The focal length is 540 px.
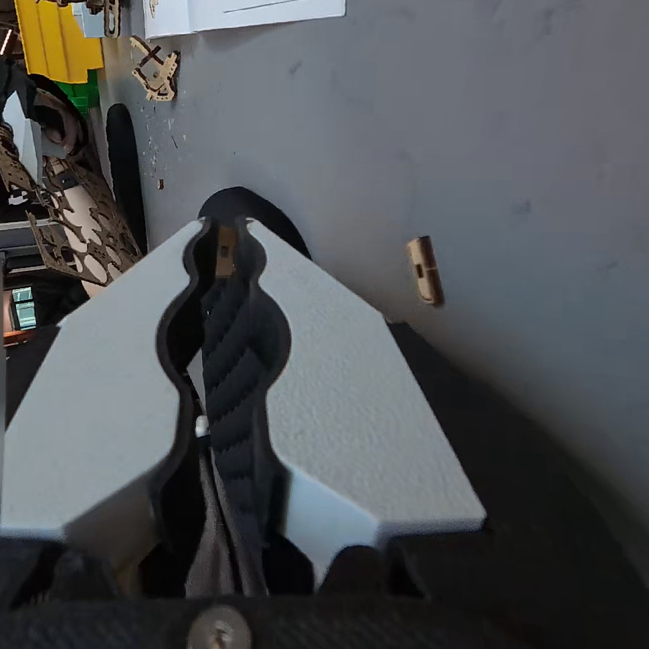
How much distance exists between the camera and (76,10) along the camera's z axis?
2.036 feet

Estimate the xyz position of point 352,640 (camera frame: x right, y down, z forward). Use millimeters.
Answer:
(1, 29, 55)

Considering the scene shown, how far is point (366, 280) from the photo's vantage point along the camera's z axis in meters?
0.15

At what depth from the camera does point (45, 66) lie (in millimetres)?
634

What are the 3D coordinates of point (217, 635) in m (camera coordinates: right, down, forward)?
(-0.011, 0.030, 0.055)

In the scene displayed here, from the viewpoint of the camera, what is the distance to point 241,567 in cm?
37.9

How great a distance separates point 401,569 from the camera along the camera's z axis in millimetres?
66

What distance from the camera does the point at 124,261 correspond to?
0.52 metres

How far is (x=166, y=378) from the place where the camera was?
0.271 ft

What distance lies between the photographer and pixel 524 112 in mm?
95

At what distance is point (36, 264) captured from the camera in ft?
3.29
